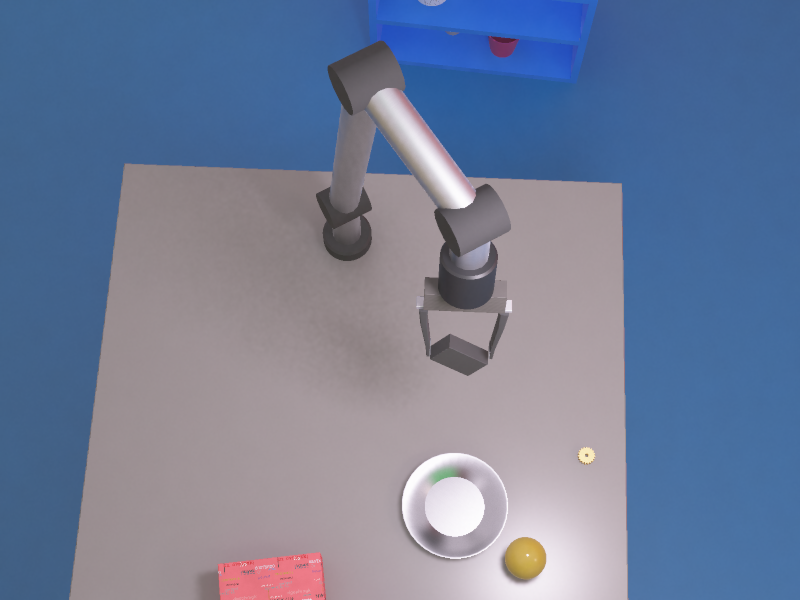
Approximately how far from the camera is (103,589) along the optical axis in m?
2.06

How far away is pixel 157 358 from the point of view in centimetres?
219.0

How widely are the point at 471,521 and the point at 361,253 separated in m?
0.50

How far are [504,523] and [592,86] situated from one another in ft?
4.80

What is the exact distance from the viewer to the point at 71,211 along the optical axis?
10.099ft

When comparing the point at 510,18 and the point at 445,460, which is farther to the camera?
the point at 510,18

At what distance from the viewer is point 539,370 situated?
2.18 meters

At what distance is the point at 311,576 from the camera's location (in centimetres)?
200.4

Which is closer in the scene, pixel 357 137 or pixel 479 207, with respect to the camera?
pixel 479 207

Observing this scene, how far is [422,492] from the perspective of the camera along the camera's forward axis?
6.906 feet

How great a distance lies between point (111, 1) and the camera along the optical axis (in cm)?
327.1

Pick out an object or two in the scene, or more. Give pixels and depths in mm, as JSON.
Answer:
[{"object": "ball", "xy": [525, 558], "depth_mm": 2012}]

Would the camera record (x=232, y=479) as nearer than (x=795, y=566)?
Yes

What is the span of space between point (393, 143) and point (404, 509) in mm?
774

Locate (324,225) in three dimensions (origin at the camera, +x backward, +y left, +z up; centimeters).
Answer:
(-223.7, 13.2, 13.1)

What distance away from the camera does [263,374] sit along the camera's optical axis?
7.153ft

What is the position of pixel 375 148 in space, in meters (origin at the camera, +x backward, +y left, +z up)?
(-3.133, 0.060, 0.372)

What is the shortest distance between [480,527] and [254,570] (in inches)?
14.69
